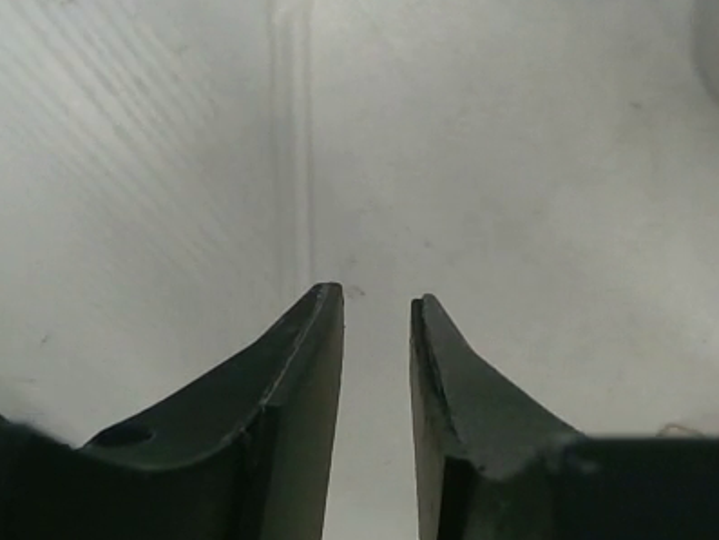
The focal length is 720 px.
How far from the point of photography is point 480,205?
0.278 meters

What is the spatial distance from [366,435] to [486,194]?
0.383 ft

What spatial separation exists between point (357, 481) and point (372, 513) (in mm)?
20

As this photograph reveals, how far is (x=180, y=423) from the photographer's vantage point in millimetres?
80

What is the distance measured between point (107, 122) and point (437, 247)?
131 mm

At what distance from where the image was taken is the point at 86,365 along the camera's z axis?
11.28 inches

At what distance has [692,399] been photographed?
0.326 m

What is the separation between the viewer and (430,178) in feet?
0.891

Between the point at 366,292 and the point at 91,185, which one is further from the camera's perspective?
the point at 366,292

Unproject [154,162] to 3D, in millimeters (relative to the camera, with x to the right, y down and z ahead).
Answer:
(-73, -39, 259)

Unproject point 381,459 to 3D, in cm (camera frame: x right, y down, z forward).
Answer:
(1.0, 8.2, 31.8)

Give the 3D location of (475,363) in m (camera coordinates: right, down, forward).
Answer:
(0.016, 0.013, 0.099)

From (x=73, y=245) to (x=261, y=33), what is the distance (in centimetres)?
10.4

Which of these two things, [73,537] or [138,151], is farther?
[138,151]

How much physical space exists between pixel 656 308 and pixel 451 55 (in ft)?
0.473

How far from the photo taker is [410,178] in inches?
10.66

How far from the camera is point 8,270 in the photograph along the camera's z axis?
0.269 metres

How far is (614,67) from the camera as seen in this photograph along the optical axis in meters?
0.262

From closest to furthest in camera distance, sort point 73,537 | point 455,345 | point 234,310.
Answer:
point 73,537, point 455,345, point 234,310

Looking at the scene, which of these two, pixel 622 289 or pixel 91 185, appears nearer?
pixel 91 185

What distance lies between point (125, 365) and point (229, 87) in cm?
11.7

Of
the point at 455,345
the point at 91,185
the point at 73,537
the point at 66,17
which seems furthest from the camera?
the point at 91,185

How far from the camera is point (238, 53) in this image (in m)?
0.247
